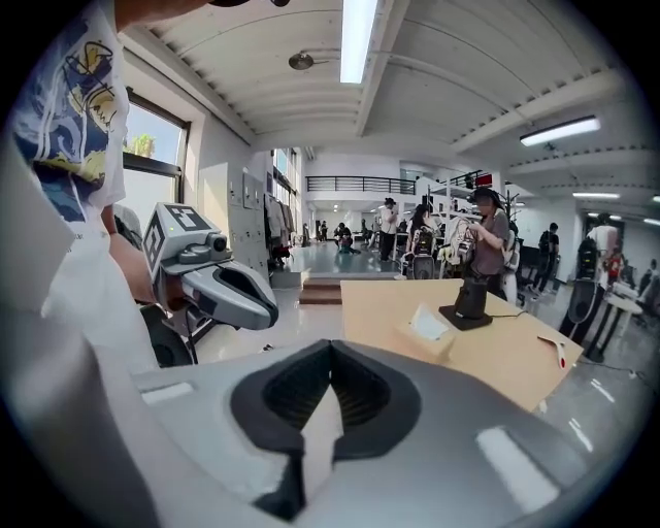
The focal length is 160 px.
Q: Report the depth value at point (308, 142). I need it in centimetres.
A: 226.8 centimetres
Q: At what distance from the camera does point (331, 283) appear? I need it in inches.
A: 102.8 inches
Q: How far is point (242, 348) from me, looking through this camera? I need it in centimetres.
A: 135.3 centimetres
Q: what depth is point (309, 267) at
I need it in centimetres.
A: 330.6 centimetres
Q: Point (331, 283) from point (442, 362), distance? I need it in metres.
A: 2.277 metres
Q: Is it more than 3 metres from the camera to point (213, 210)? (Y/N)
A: N
